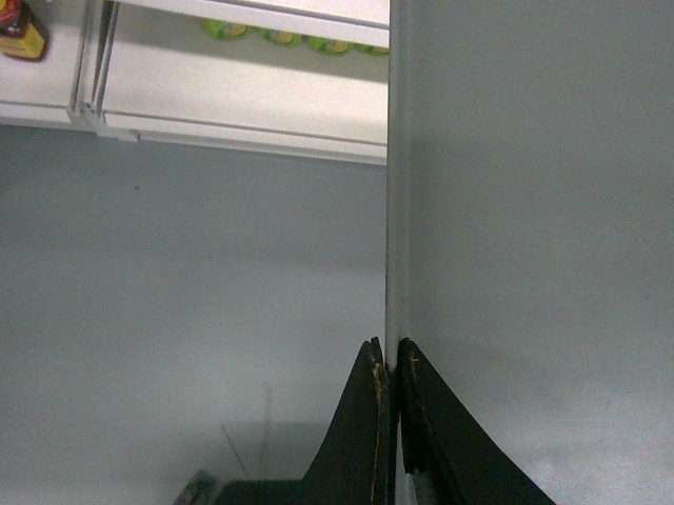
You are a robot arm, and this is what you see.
Question: The surface at x=471, y=196 — depth? In cm, please. Leave out the unit.
Answer: 11.7

Question: Now find how far the surface at x=615, y=34 is from the surface at x=420, y=101. In cm, please. Leave out the unit.
Answer: 7.2

Question: Could you check which is nearer to the camera, the surface at x=376, y=363 or the surface at x=615, y=34?
Answer: surface at x=376, y=363

Question: Depth to the surface at x=515, y=235, please. In cm, please. Leave out the unit.
Answer: 11.5

Question: How far apart, point to point, are the surface at x=471, y=196 and the surface at x=376, y=363? In cm, please. Leave out the unit.
Answer: 5.7

Question: Along the viewing direction, how far away is the surface at x=420, y=101? In cm, please. Leave out the unit.
Answer: 12.1

